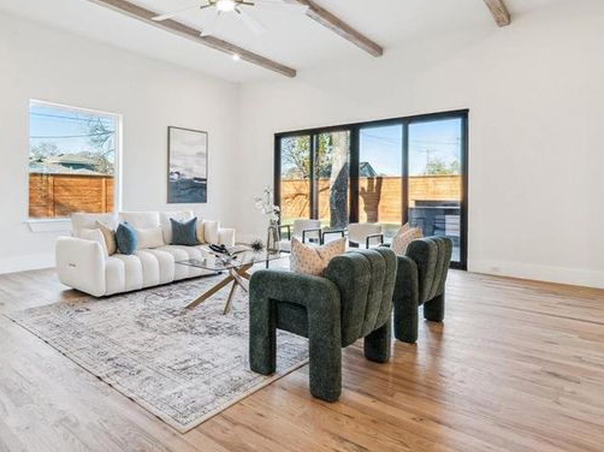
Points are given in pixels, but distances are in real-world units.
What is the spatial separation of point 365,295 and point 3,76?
18.3 feet

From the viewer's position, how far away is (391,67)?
6.78 metres

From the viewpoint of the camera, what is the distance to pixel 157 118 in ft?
23.0

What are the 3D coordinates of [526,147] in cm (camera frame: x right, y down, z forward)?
(289, -107, 586)

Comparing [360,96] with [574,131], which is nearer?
[574,131]

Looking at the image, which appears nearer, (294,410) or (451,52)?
(294,410)

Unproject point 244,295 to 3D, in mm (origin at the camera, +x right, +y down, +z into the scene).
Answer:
(-658, 748, 4547)

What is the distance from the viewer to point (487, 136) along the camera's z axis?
240 inches

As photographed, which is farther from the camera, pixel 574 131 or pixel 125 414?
pixel 574 131

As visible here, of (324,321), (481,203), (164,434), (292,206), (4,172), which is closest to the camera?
(164,434)

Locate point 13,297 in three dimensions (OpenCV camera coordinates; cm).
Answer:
(-306, 76, 402)

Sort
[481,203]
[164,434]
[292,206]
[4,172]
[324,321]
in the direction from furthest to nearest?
[292,206] → [481,203] → [4,172] → [324,321] → [164,434]

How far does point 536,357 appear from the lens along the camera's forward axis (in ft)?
10.5

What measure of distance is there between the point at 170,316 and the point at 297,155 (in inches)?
197

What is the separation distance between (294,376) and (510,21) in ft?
18.4

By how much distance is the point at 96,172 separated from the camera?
6.28 metres

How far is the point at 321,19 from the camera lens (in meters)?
5.25

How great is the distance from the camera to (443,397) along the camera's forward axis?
2533mm

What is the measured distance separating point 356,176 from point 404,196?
935 millimetres

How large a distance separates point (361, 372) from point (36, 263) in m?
5.00

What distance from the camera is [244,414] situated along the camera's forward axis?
220 cm

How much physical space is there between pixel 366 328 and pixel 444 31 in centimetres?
531

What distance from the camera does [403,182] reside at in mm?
6762
